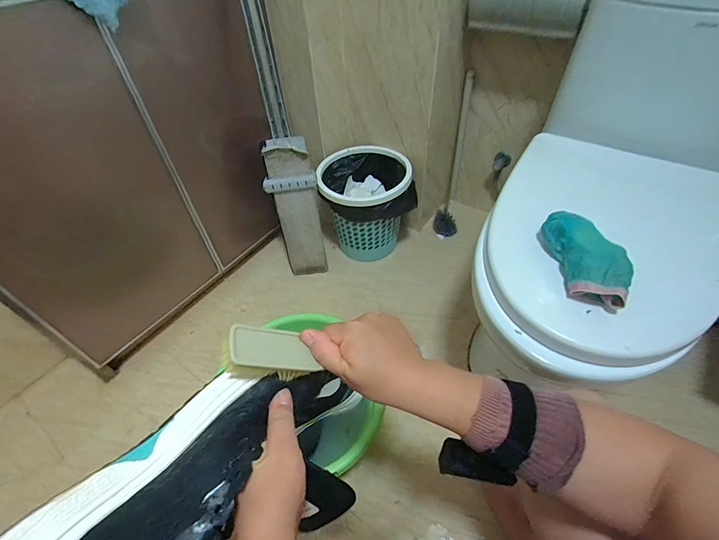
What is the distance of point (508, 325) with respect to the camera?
0.509 metres

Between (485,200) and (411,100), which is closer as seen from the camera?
(411,100)

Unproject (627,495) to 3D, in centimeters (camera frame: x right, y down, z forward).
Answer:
(21.1, 17.7, 27.7)

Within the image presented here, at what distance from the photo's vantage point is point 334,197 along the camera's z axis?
36.09 inches

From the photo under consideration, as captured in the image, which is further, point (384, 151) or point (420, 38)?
point (384, 151)

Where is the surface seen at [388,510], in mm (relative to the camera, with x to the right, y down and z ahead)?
(58, 472, 691)

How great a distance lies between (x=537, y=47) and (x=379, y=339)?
824mm

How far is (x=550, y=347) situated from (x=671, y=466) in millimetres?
219

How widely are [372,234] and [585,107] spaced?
81.6 cm

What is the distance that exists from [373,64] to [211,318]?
810 millimetres

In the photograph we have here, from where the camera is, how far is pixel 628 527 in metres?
0.276

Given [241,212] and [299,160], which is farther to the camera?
[241,212]

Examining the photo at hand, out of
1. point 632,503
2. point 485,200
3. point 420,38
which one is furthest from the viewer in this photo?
point 485,200

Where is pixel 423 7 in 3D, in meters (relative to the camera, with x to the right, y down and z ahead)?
(0.135, -0.555, 0.744)

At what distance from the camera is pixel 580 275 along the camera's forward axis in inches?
18.87

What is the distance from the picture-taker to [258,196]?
1.071 meters

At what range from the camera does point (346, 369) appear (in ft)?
1.072

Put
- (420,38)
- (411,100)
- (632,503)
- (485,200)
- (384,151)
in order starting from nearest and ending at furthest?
(632,503) < (420,38) < (411,100) < (384,151) < (485,200)

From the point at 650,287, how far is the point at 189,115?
1227mm

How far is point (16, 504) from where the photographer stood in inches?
28.42

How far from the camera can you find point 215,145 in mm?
993

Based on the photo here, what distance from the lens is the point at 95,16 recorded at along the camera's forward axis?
57.2cm

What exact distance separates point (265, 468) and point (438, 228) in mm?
991
